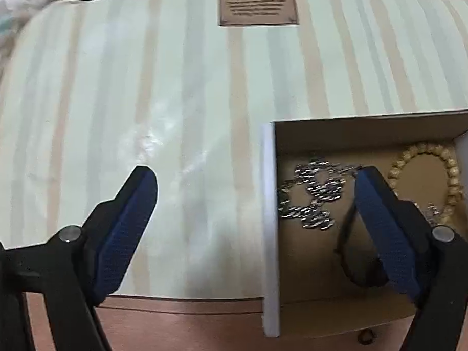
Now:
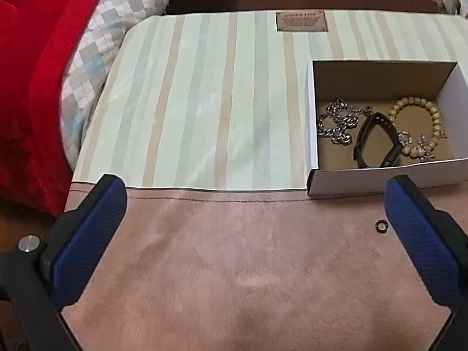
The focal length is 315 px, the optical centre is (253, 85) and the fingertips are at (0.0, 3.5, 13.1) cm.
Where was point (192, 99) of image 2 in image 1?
[94, 144]
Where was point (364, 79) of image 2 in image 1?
[358, 130]
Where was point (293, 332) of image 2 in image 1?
out of view
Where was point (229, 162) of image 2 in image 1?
[152, 261]
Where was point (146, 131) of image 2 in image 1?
[41, 195]
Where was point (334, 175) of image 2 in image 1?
[307, 319]
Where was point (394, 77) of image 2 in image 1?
[400, 128]
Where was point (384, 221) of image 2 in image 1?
[370, 329]
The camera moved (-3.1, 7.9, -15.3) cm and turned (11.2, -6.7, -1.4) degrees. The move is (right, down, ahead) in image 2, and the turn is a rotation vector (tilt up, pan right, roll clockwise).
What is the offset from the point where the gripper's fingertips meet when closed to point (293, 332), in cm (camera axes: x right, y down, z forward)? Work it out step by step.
In image 1: out of view, so can't triangulate
Depth ≈ 21.7 cm
Right of the camera ≈ 3.6 cm
Down from the camera ≈ 22.3 cm
From the fingertips = (right, down, depth) - fingertips = (3.6, 22.3, 21.7) - (0.0, 3.5, 13.1) = (3.6, 18.8, 8.6) cm
Between the fingers? no
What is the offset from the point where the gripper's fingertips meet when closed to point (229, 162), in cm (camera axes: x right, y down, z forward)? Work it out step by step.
In image 1: (152, 261)
Lens distortion: too large to triangulate
Depth ≈ 33.0 cm
Right of the camera ≈ -2.6 cm
Down from the camera ≈ 8.3 cm
From the fingertips = (right, down, depth) - fingertips = (-2.6, 8.3, 33.0) - (0.0, 3.5, 13.1) = (-2.6, 4.8, 19.9) cm
Between the fingers? no
